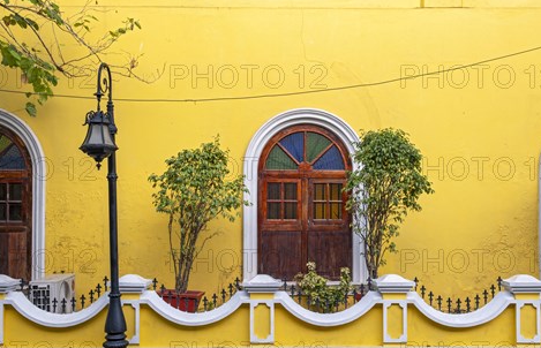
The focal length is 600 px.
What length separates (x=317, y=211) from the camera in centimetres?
867

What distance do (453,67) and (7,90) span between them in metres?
6.51

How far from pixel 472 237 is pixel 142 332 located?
16.3 ft

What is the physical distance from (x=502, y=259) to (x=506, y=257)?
76 millimetres

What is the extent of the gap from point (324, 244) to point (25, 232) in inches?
170

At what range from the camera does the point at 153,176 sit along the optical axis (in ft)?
25.9

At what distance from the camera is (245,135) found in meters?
8.73

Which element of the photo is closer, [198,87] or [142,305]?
[142,305]

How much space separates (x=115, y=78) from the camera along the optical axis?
8.78 metres

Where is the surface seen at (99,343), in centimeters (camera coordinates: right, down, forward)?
(-183, 182, 637)

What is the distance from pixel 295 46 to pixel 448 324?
14.9 feet

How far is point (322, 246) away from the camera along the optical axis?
860 cm

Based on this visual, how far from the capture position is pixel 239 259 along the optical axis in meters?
8.55

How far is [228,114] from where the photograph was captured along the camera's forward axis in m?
8.76

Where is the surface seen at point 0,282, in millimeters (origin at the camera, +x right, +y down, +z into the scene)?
(-2855, 1154, 6343)

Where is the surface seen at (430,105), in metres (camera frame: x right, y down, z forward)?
(2.36, -1.01, 8.77)

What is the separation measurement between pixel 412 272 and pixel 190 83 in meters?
4.25

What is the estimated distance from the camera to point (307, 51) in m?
8.80

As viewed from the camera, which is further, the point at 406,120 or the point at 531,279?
the point at 406,120

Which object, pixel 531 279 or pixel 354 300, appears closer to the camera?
pixel 531 279

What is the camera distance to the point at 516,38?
8791mm
